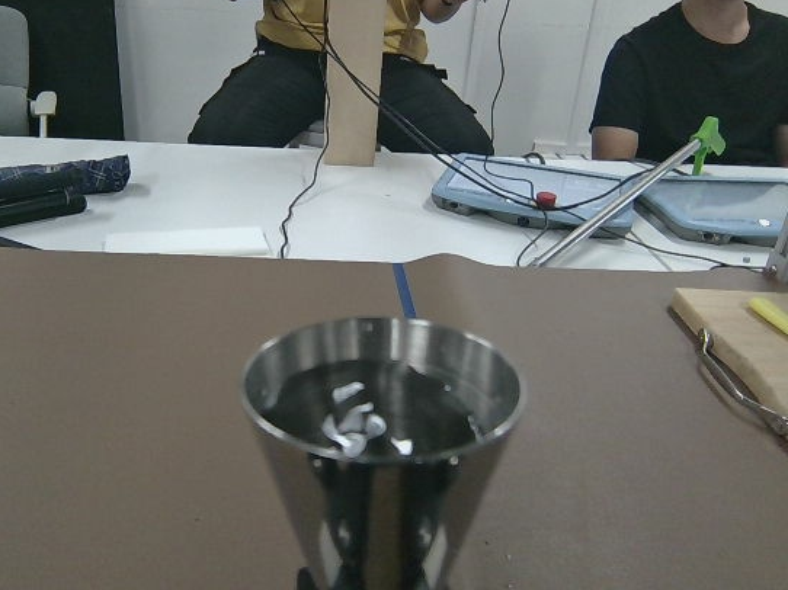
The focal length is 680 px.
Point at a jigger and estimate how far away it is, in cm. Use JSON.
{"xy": [383, 416], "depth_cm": 14.1}
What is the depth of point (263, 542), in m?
0.35
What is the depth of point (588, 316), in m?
0.58
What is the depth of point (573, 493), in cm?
39.4
